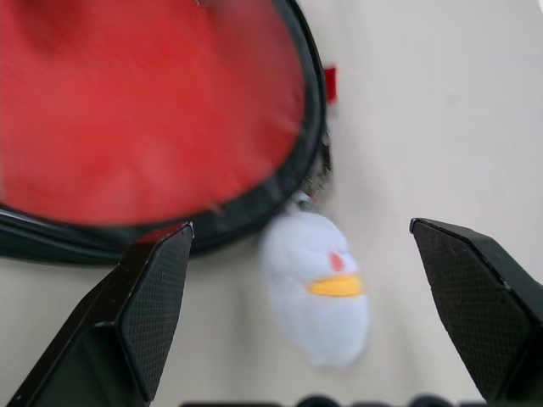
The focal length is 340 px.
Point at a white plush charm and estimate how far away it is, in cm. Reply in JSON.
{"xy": [310, 269], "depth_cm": 16.4}
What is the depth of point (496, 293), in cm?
6.6
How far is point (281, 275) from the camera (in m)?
0.17
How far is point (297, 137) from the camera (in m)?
0.18
